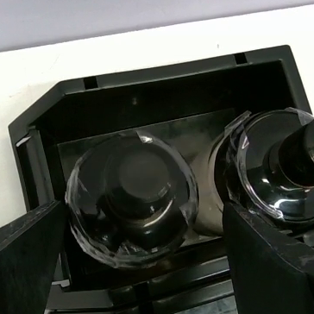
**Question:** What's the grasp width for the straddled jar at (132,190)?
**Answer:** The physical width of the straddled jar at (132,190) comes out to 2.3 in.

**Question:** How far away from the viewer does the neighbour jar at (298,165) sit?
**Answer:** The distance from the camera to the neighbour jar at (298,165) is 5.1 in.

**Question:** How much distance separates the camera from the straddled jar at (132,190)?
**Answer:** The straddled jar at (132,190) is at a depth of 5.1 in.

